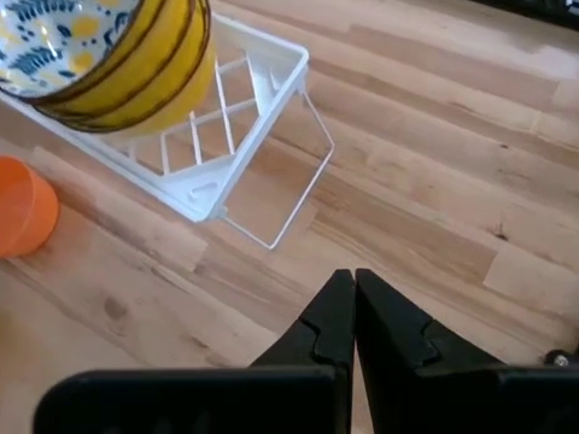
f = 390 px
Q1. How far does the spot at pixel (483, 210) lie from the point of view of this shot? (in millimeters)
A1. 353 mm.

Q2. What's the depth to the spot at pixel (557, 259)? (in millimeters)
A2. 326 mm.

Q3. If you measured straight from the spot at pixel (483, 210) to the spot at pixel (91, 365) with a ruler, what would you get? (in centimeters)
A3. 42.2 cm.

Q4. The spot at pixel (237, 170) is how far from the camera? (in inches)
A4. 10.1 in.

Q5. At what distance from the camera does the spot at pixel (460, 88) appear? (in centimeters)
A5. 38.7 cm.

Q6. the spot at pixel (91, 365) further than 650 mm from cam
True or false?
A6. False.

